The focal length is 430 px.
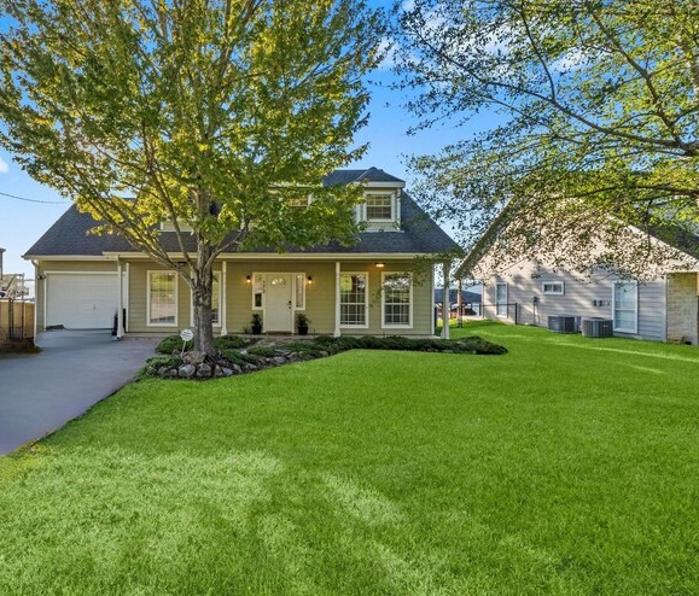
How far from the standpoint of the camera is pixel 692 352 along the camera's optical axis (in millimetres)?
12019

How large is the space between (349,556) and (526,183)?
4.37 m

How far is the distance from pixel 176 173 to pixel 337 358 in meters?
5.19

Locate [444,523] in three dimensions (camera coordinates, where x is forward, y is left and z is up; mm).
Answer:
(2821, -624, -1470)

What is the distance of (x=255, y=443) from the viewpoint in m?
4.44

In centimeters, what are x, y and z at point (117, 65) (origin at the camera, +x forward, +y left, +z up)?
(712, 376, 378)

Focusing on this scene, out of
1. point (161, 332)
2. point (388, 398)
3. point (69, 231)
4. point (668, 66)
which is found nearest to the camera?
point (668, 66)

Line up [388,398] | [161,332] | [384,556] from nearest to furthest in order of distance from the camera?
[384,556], [388,398], [161,332]

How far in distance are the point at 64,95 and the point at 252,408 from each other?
20.5 ft

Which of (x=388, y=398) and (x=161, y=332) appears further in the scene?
(x=161, y=332)

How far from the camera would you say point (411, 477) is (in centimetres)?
357

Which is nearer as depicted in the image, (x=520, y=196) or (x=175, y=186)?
(x=520, y=196)

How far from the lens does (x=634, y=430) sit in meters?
4.95

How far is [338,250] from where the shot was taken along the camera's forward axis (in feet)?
46.3

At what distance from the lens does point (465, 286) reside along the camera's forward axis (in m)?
7.73

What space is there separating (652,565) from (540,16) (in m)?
4.73

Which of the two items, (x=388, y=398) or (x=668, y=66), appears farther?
(x=388, y=398)

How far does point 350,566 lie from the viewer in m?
2.37

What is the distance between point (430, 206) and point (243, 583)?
4.70 meters

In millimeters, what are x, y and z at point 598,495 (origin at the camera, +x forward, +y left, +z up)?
(3279, -1895, -1503)

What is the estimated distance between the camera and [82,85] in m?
7.00

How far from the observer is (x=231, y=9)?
8.42 meters

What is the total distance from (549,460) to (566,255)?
387 cm
